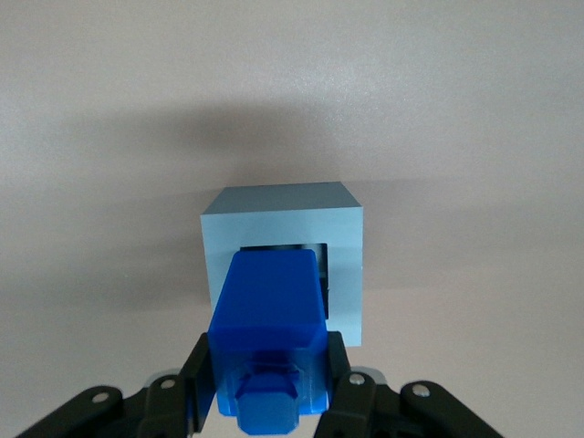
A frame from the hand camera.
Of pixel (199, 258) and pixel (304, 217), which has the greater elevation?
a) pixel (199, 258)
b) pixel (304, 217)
b)
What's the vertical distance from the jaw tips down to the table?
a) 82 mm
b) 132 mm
b)
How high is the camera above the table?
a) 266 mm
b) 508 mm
a)
